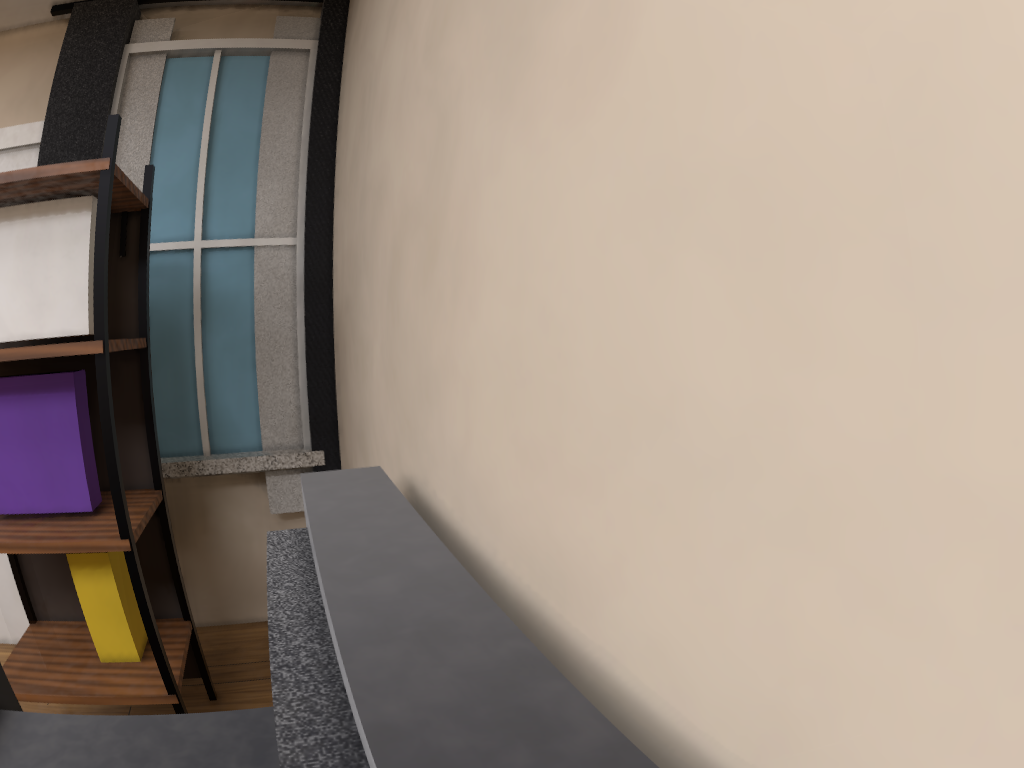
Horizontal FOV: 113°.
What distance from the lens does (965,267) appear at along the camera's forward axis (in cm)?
13.9

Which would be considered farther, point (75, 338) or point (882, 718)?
point (75, 338)

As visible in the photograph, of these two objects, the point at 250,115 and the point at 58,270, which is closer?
the point at 58,270

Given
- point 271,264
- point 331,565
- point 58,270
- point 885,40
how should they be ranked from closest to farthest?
point 885,40 → point 331,565 → point 58,270 → point 271,264

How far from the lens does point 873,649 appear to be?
0.175 m

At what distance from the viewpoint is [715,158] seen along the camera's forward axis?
0.829 ft

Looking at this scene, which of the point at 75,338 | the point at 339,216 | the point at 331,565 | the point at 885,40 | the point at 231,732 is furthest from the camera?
the point at 339,216

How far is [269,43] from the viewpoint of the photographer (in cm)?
175.6

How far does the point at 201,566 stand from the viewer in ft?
6.548

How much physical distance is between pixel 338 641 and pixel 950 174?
1.615 ft

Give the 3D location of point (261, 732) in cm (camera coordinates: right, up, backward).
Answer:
(-44.8, -62.3, -70.4)

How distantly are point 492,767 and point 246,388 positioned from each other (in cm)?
203.2

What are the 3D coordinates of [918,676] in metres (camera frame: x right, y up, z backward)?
(0.177, -0.128, -0.151)

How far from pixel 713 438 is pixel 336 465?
2007mm

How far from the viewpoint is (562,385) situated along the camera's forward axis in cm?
42.2

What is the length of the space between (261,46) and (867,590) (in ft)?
8.346

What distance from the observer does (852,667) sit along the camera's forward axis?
0.602 ft

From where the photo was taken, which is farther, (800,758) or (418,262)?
(418,262)

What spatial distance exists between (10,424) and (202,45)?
1713 mm

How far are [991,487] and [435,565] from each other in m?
0.502

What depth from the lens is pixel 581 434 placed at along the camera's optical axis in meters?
0.400

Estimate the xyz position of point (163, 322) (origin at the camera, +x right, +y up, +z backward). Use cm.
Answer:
(-141.9, 25.0, -177.0)

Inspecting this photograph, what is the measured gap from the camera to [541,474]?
46.4 centimetres
